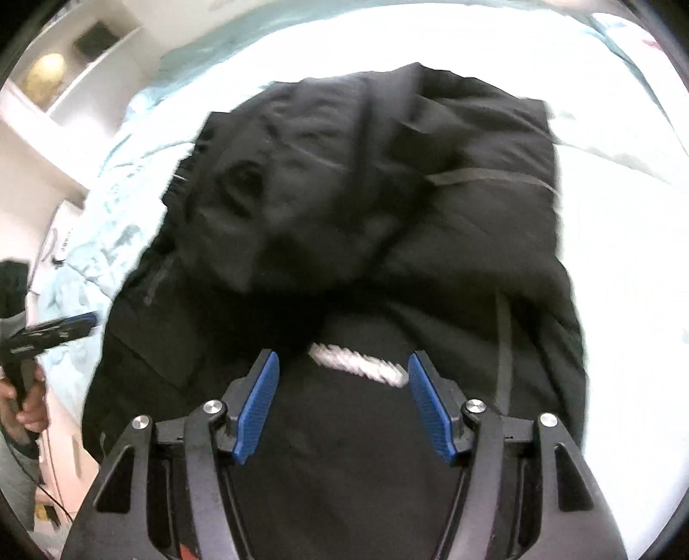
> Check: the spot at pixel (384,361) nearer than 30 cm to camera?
yes
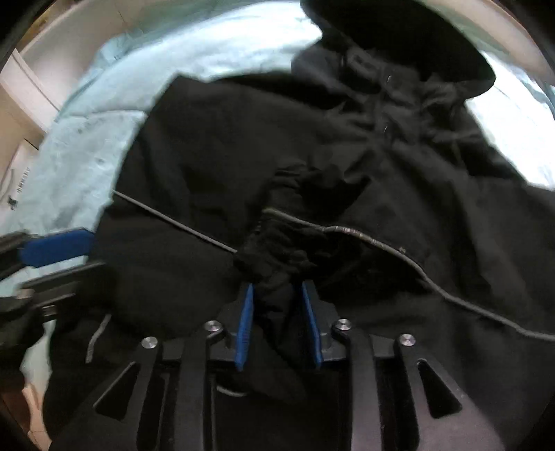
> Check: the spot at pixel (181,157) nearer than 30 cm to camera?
yes
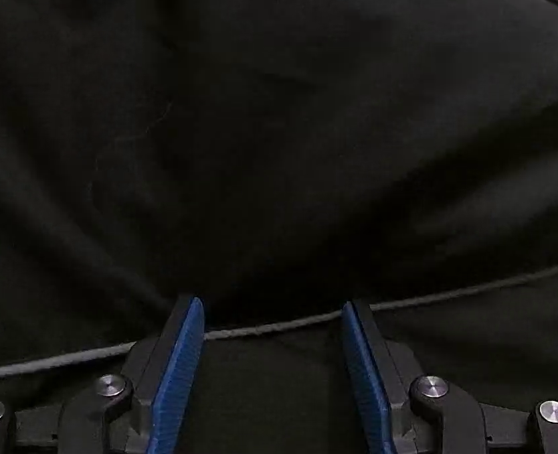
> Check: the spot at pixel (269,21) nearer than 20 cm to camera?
yes
